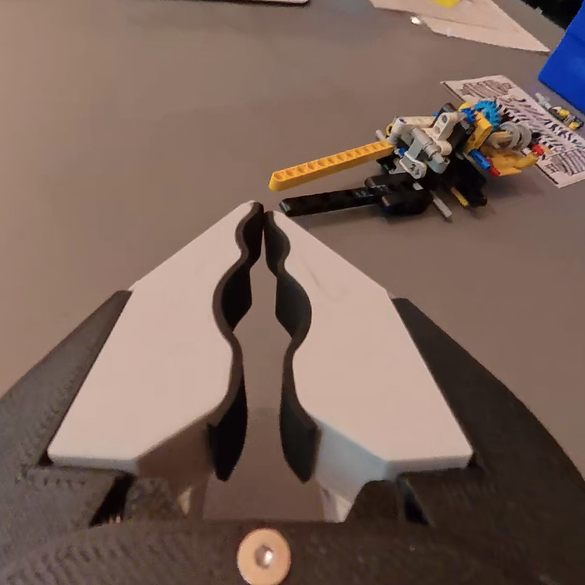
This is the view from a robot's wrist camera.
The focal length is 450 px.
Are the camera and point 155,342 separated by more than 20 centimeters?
no
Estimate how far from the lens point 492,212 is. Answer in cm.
about 31.4 centimeters
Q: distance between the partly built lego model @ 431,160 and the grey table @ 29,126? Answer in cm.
about 23.4 centimeters
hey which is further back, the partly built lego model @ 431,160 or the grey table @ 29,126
the partly built lego model
